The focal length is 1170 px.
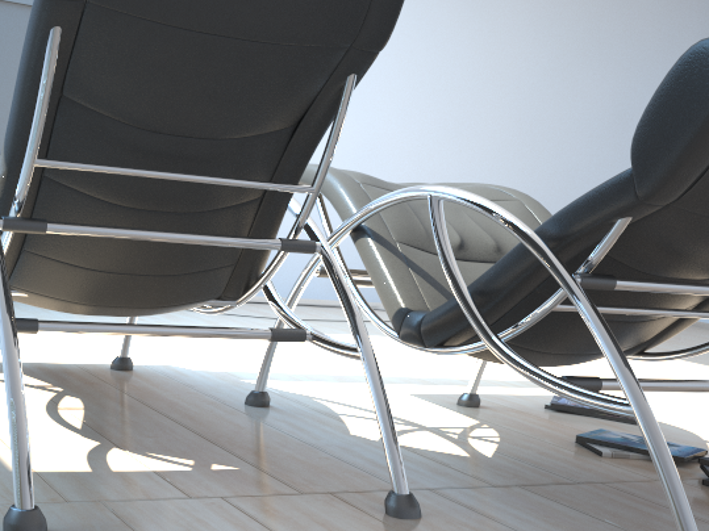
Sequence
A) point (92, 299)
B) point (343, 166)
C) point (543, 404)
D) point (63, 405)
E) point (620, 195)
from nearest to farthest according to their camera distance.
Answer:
point (620, 195)
point (92, 299)
point (63, 405)
point (543, 404)
point (343, 166)

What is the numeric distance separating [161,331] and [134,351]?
182 cm

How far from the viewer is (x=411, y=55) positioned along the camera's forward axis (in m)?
7.12

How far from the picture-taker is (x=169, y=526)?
207 centimetres

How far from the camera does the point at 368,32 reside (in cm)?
240

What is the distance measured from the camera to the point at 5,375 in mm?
2051

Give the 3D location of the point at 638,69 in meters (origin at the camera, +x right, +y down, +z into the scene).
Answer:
(1.92, -1.33, 8.03)

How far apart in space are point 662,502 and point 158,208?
132cm

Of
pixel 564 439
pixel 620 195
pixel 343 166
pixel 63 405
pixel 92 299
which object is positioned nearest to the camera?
pixel 620 195

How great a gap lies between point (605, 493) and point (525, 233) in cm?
73

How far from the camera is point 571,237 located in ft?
7.63

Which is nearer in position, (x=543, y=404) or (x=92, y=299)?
(x=92, y=299)

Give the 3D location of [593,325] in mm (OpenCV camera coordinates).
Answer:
(443, 111, 2178)

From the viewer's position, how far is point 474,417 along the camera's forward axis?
11.7ft

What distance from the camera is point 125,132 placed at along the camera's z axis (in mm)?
2375

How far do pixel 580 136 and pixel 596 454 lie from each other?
4928 mm

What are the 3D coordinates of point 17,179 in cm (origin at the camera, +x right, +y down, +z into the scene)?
(-70, -18, 239)

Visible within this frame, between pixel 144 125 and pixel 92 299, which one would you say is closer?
pixel 144 125

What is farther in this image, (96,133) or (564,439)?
(564,439)

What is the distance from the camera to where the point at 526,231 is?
2372 mm

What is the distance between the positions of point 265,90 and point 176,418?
1057 millimetres

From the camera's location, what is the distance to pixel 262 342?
16.1 ft

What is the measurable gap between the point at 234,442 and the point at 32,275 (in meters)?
0.65
